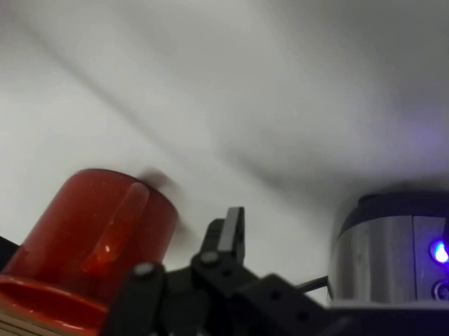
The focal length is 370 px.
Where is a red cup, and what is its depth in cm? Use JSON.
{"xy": [95, 233], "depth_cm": 20.6}
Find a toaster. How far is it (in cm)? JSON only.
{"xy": [373, 259], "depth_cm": 17.2}
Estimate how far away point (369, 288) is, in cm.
16.7
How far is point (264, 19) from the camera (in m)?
0.136
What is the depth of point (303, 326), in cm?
8.2
